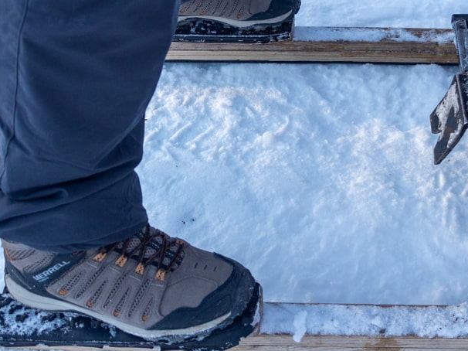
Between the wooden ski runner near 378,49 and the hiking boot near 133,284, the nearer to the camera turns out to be the hiking boot.
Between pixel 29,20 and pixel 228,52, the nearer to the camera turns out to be pixel 29,20.
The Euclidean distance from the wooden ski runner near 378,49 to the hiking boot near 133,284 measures 60 cm.
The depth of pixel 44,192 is 107 cm.
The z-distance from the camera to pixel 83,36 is 99 cm.
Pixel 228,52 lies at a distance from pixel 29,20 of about 65 cm.
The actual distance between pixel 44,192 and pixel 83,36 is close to 20 cm.
